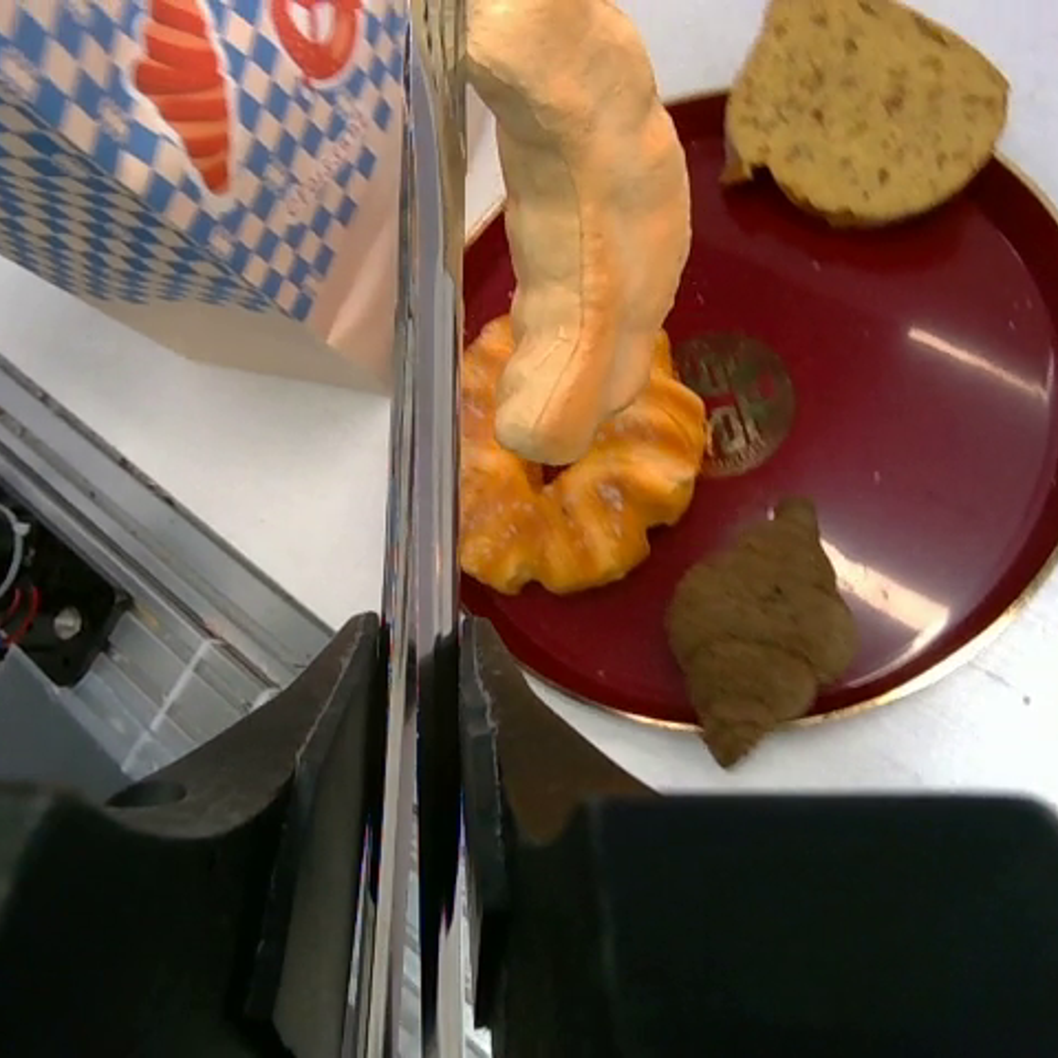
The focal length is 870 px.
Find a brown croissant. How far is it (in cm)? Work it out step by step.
Position in the image: (763, 624)
Edge pixels: (676, 662), (845, 601)
Apparent span = sqrt((845 - 676)^2 + (662 - 601)^2) = 180 px
Actual span: about 6.8 cm
Depth = focal length * actual span / apparent span = 870 * 6.8 / 180 = 32.9 cm
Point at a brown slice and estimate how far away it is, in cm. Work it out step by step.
Position in the image: (858, 100)
Edge pixels: (744, 65), (989, 160)
Apparent span = sqrt((989 - 744)^2 + (160 - 65)^2) = 263 px
Actual span: about 11.0 cm
Depth = focal length * actual span / apparent span = 870 * 11.0 / 263 = 36.4 cm
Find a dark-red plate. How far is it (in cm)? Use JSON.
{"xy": [986, 441], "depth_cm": 35.9}
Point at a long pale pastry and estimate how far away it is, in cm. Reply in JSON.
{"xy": [587, 221], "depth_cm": 21.1}
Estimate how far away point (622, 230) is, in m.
0.215
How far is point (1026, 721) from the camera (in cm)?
33.8
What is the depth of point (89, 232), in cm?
33.5
